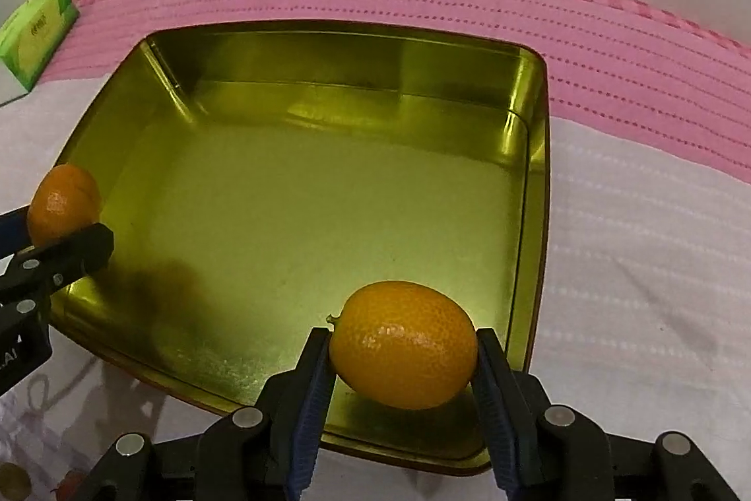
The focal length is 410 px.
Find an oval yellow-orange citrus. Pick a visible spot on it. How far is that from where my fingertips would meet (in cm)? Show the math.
Where the fingertips would meet: at (405, 347), depth: about 12.9 cm
Oval yellow-orange citrus: at (402, 342), depth: about 10.2 cm
Ahead = object depth - fingertip depth = 10.2 - 12.9 = -2.7 cm
Right of the fingertips: about -0.1 cm
Down from the fingertips: about -0.9 cm
Straight-line distance = sqrt(ahead^2 + right^2 + down^2) = sqrt((-2.7)^2 + (-0.1)^2 + (-0.9)^2) = 2.8 cm
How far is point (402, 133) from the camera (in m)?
0.211
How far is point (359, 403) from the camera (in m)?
0.155
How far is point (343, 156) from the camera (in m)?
0.206
